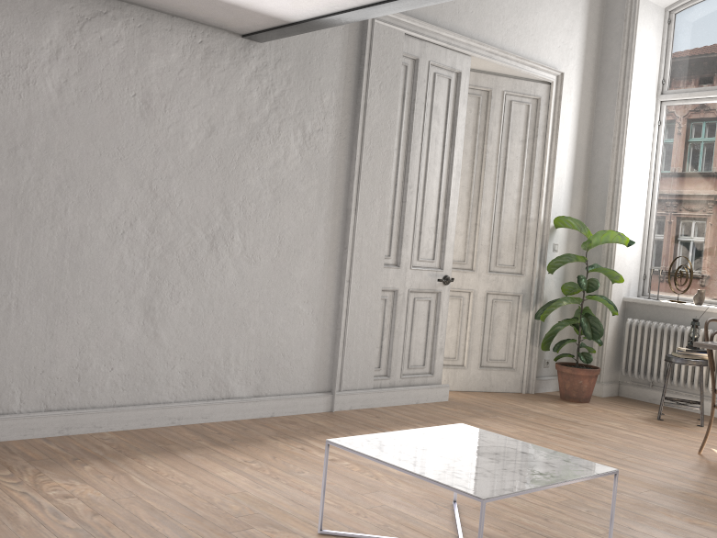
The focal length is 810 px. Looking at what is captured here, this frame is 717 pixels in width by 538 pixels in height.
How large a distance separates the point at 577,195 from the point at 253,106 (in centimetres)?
371

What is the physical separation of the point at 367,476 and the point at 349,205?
2.17 metres

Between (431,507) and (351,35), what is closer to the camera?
(431,507)

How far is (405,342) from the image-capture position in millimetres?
6354

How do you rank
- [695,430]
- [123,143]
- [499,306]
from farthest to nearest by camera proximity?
[499,306]
[695,430]
[123,143]

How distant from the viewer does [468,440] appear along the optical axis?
3591 mm

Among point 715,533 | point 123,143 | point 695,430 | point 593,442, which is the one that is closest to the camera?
point 715,533

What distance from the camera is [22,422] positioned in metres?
4.41

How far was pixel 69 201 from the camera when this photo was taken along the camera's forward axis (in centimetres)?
451

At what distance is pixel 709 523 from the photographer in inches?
157

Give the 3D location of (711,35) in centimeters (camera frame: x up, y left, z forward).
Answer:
(216, -325, 747)

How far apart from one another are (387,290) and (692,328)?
8.59 ft

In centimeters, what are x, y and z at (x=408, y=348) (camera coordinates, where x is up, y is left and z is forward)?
(-62, -39, 641)

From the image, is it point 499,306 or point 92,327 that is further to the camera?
point 499,306

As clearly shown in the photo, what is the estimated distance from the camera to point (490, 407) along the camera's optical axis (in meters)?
6.57

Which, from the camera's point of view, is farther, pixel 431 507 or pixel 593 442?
pixel 593 442

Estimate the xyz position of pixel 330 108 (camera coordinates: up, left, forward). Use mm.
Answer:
(1115, 192, 5661)

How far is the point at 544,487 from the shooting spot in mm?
2971

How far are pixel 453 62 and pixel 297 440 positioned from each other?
329cm

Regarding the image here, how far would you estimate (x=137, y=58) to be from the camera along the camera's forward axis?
470cm

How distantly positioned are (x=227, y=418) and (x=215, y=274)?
3.08ft

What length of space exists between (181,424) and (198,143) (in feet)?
5.70

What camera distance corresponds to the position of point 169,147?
4.88 metres
